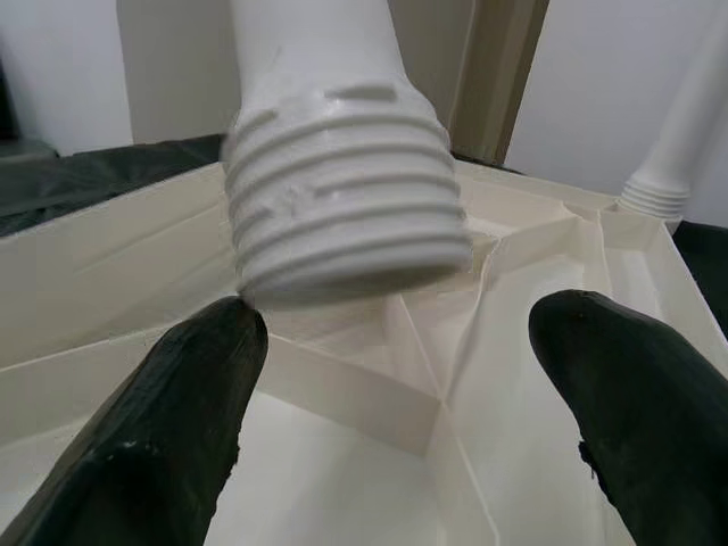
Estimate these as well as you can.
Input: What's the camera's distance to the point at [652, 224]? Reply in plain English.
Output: 34.6 cm.
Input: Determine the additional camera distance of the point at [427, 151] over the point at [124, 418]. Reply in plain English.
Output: Around 2.3 cm deeper.
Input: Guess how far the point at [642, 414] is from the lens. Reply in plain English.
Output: It's about 6.9 cm away.
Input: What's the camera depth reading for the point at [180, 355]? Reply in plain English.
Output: Depth: 7.0 cm.
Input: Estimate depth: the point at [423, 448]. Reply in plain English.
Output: Approximately 17.4 cm.
